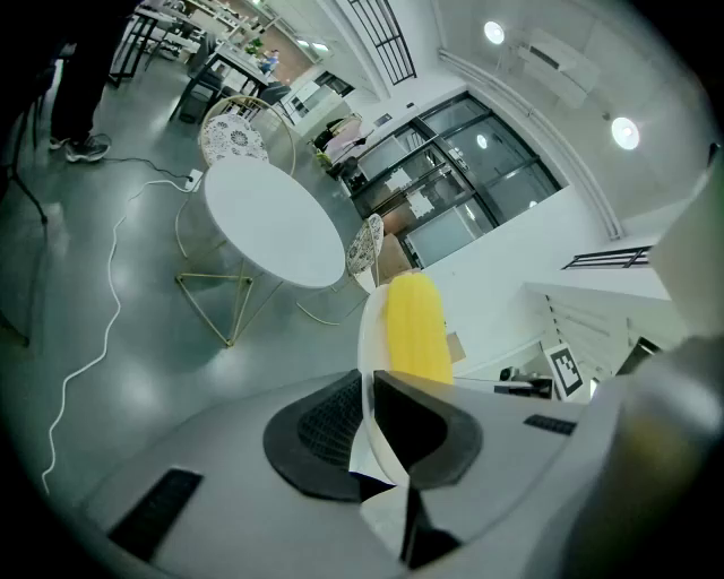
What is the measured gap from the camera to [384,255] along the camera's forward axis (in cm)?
330.4

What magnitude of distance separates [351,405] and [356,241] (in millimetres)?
1055

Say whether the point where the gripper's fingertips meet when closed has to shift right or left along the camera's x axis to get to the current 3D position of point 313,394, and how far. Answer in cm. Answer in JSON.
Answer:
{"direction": "left", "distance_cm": 3.4}

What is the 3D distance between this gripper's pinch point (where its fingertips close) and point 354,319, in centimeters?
159.1

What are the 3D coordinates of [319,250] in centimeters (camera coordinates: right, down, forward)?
(-14.3, -11.9, 52.2)

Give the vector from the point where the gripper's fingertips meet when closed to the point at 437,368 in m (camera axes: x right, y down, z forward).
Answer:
(0.047, 0.008, 0.008)

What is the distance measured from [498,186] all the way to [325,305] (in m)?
4.365

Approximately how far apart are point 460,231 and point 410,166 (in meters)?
2.032

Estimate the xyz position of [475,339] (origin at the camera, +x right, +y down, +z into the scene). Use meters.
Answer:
(2.248, 1.055, 3.052)

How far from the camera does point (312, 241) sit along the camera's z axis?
1.699ft

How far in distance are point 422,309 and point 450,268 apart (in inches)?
139.76

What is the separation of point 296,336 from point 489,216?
13.712ft

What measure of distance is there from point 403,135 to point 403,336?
5389 millimetres

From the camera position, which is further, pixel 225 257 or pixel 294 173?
pixel 294 173

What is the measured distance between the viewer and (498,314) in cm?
284.9

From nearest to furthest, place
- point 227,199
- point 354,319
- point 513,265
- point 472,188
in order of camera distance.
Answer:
point 227,199 < point 354,319 < point 513,265 < point 472,188

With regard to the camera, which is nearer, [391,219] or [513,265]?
[513,265]

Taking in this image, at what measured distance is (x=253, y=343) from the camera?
0.787 metres

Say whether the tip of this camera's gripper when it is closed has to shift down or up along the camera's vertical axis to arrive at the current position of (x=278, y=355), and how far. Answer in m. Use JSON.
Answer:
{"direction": "down", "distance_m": 0.330}

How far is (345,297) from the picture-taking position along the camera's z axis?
68.40 inches

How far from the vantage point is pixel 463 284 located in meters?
3.123

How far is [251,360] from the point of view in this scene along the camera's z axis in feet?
2.406

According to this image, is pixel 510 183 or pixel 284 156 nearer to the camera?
pixel 284 156

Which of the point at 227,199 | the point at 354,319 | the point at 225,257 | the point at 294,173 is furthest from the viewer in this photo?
the point at 294,173

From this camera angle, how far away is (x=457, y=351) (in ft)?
10.444

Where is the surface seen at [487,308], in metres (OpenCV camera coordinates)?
(2.394, 0.396, 2.939)

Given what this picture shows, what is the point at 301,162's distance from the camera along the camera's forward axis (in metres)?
2.775
